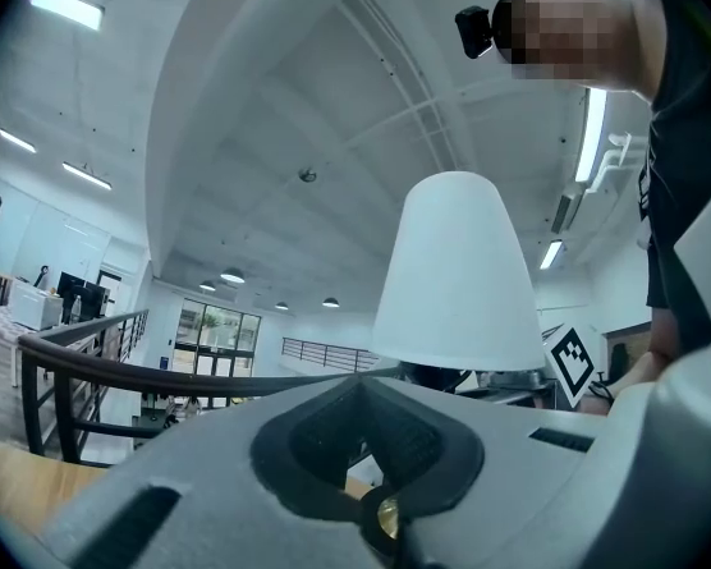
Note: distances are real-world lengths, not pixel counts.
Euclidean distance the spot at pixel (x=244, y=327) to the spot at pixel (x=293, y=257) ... 4.17 m
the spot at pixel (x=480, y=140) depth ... 1.66 m
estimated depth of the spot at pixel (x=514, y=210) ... 2.61 m
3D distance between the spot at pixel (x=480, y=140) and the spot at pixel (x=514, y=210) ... 1.65 m
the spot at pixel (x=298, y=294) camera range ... 7.18 m
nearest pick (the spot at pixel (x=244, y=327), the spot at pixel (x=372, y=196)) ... the spot at pixel (x=372, y=196)
